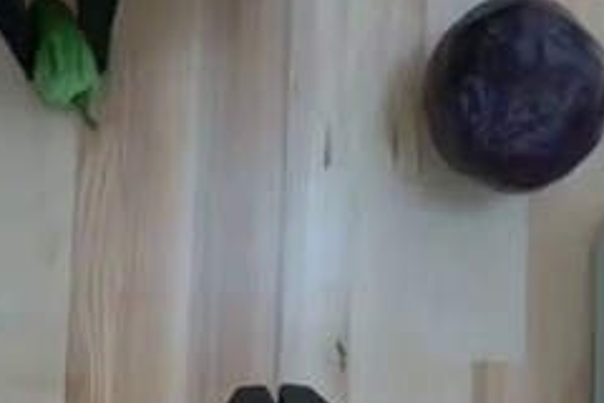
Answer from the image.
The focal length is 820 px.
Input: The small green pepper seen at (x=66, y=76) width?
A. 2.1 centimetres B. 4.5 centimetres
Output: A. 2.1 centimetres
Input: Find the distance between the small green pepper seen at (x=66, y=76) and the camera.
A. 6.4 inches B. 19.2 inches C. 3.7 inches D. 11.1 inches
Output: D. 11.1 inches
